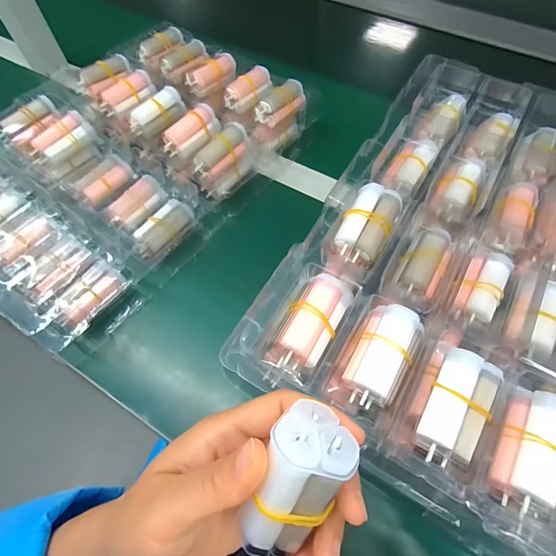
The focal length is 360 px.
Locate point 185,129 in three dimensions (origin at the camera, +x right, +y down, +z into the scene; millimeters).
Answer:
(-102, -163, 392)

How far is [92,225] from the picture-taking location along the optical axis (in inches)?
15.49

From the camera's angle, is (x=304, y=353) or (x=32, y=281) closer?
(x=304, y=353)

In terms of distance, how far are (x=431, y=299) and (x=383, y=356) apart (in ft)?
0.312

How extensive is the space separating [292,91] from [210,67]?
0.105m

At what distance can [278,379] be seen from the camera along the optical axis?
253 mm

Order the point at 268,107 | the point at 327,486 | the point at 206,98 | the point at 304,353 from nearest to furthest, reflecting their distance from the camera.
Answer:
1. the point at 327,486
2. the point at 304,353
3. the point at 268,107
4. the point at 206,98

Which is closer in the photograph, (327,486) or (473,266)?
(327,486)

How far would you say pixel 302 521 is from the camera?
5.85 inches

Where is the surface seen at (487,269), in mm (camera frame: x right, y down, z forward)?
(175, -7, 298)

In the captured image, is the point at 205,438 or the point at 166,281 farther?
the point at 166,281

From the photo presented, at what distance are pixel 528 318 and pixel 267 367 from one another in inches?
8.29

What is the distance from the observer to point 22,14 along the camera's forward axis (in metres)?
0.470

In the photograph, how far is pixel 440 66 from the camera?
0.390m

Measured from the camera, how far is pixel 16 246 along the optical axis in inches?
13.56

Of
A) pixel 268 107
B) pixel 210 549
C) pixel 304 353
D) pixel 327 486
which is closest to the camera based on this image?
pixel 327 486

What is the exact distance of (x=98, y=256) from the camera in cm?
34.1

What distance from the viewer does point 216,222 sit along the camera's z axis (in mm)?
403

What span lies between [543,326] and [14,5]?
693 millimetres

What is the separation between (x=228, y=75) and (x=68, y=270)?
30.8cm

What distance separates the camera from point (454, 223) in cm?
33.6

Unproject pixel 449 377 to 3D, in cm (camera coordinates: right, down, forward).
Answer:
(10.8, 6.2, 22.4)

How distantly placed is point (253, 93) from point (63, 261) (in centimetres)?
28.5
